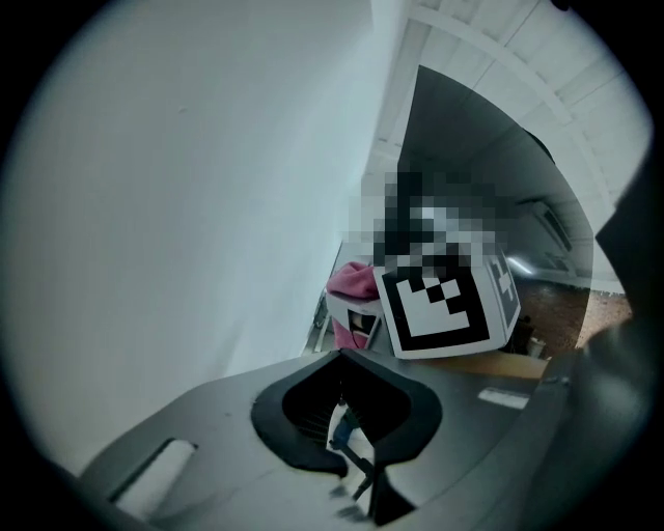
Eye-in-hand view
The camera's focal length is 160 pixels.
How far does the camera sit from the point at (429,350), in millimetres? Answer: 75 mm
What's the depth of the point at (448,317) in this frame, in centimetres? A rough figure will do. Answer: 7 cm
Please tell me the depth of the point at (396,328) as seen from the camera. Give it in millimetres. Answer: 91 mm
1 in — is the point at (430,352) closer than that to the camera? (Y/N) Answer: N
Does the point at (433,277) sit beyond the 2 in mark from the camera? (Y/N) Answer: Y
